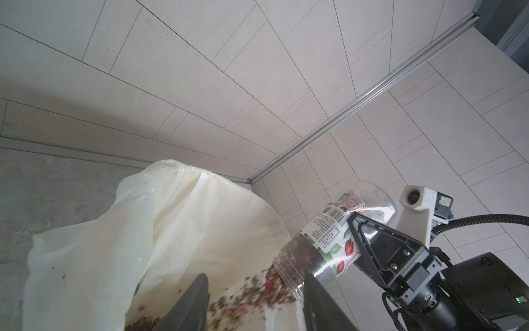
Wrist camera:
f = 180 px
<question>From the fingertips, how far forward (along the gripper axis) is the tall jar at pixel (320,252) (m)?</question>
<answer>0.106</answer>
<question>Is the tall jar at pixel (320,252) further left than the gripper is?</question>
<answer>No</answer>
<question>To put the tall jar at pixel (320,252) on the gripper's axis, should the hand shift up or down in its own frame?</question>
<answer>down</answer>
